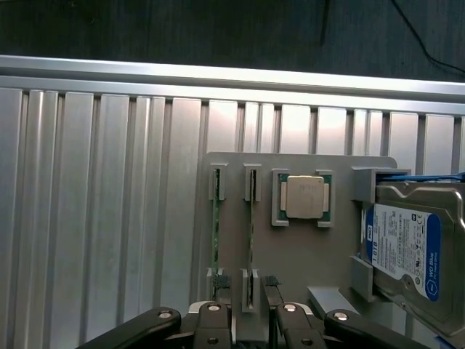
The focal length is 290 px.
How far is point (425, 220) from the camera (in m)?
0.201
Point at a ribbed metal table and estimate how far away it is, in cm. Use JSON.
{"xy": [108, 218], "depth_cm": 31.0}
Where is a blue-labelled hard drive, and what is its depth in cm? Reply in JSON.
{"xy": [404, 248], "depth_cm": 22.4}
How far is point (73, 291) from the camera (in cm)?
31.0
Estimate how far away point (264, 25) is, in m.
1.167
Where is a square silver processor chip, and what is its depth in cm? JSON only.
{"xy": [304, 197], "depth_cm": 29.1}
